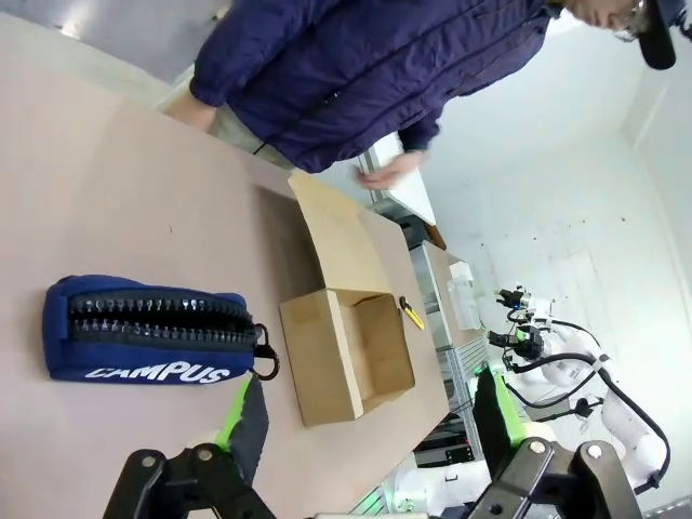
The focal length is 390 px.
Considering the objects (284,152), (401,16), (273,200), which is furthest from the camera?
(284,152)

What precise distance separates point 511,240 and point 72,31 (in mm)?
3400

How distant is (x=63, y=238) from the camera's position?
0.984 ft

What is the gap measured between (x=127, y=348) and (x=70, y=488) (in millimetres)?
146

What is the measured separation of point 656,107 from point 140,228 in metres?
3.437

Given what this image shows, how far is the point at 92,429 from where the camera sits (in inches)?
10.62

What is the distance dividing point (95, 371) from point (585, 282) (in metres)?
3.475

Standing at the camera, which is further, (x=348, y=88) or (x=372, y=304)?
(x=372, y=304)

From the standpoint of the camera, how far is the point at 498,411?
115mm

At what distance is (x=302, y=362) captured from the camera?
53.5 cm

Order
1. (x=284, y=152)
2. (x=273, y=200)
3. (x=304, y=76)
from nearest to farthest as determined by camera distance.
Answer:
1. (x=304, y=76)
2. (x=273, y=200)
3. (x=284, y=152)

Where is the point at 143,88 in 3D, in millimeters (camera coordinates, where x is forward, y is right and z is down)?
(1343, -842, -732)

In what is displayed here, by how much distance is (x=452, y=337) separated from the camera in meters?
1.967

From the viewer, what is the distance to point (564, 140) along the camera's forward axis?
289.8 cm

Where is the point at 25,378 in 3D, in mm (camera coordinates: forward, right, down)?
(230, -262, 92)

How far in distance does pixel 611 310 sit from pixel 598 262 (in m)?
0.434

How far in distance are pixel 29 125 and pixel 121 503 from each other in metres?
0.393

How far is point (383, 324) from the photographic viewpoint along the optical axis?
738 mm

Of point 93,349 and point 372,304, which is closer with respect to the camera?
point 93,349

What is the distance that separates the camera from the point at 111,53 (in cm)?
120.6

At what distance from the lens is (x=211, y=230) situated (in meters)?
0.490

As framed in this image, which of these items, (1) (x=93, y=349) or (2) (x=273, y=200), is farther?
(2) (x=273, y=200)

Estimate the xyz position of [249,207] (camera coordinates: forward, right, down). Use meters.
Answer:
(0.579, -0.150, -0.089)
